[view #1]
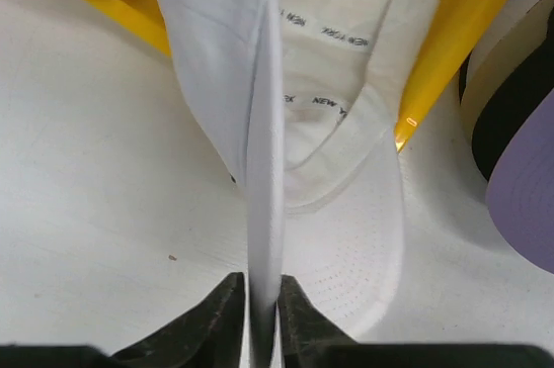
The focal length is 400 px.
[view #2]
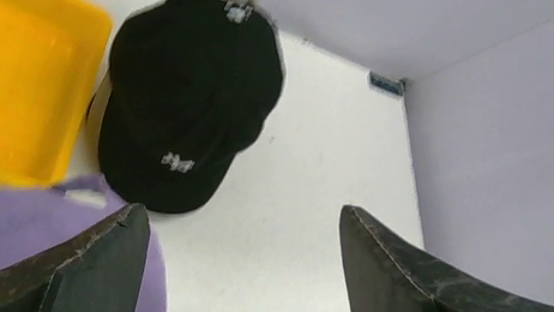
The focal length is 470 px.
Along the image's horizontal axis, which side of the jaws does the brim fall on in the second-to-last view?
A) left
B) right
B
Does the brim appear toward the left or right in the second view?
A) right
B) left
B
